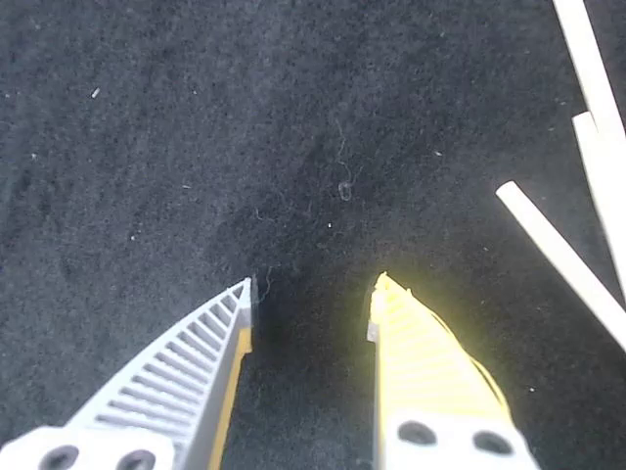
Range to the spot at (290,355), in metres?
0.137
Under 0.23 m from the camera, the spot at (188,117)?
Yes
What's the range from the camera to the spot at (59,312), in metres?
0.144
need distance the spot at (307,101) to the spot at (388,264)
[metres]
0.058
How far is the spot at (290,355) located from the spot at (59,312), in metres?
0.077
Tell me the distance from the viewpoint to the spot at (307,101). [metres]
0.142
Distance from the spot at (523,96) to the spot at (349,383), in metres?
0.102
